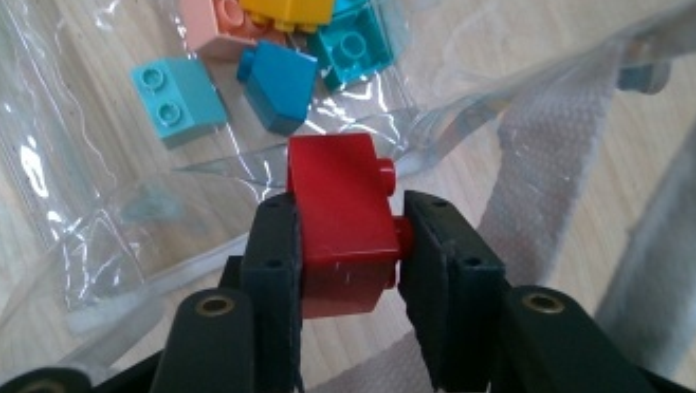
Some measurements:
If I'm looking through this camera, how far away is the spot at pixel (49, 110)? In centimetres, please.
about 19.7 cm

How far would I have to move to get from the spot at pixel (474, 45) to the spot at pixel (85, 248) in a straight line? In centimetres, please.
about 23.9 cm

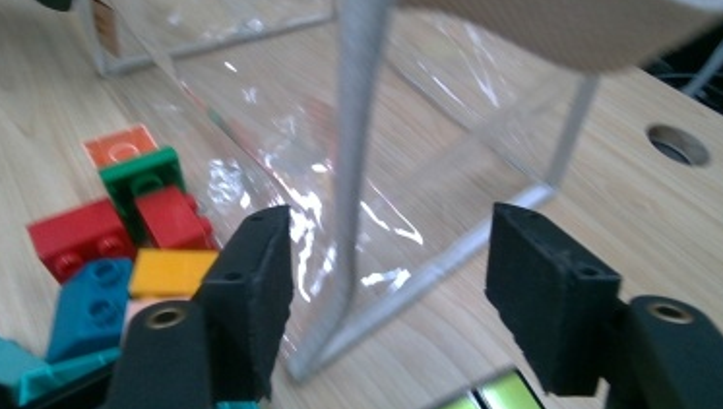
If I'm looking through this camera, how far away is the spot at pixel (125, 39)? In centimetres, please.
about 31.0 cm

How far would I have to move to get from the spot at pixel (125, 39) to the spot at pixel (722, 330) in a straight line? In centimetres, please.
about 42.4 cm

